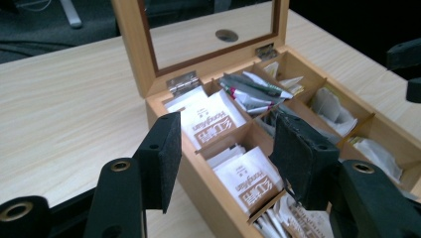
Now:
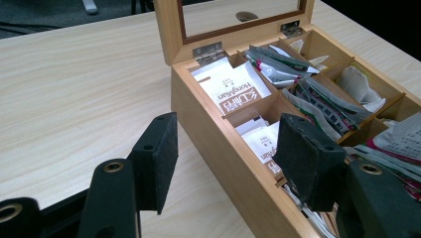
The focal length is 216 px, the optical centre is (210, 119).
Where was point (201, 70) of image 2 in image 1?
[175, 101]
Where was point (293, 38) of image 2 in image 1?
[268, 60]
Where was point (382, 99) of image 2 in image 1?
[354, 119]
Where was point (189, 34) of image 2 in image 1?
[161, 66]
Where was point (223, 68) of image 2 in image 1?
[198, 98]
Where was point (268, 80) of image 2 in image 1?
[242, 108]
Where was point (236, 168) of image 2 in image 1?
[211, 202]
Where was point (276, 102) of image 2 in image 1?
[251, 130]
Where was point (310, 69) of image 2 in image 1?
[283, 94]
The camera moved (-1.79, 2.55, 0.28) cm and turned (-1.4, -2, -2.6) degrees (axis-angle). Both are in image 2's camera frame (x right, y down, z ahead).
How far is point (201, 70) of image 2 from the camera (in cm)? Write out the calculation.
Same point in image 1: (175, 101)
Lens distortion: small
With the camera's turn undone = (175, 101) rotated by (1.4, 2, 2.6) degrees = (184, 94)
Disparity in y = 94 - 70 = 24 px
Pixels from centre = 94 - 119 = -25 px
Depth = (focal length * move down - pixels from centre * move ahead) / disparity = (216 * 2.55 - (-25) * 0.28) / 24 = (550.8 - (-7)) / 24 = 557.8 / 24 = 23.2 cm
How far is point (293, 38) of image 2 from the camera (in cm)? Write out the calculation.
Same point in image 1: (268, 60)
Lens distortion: small
With the camera's turn undone = (268, 60) rotated by (1.4, 2, 2.6) degrees = (279, 57)
Disparity in y = 57 - 38 = 19 px
Pixels from centre = 57 - 119 = -62 px
Depth = (focal length * move down - pixels from centre * move ahead) / disparity = (216 * 2.55 - (-62) * 0.28) / 19 = (550.8 - (-17.36)) / 19 = 568.16 / 19 = 29.9 cm
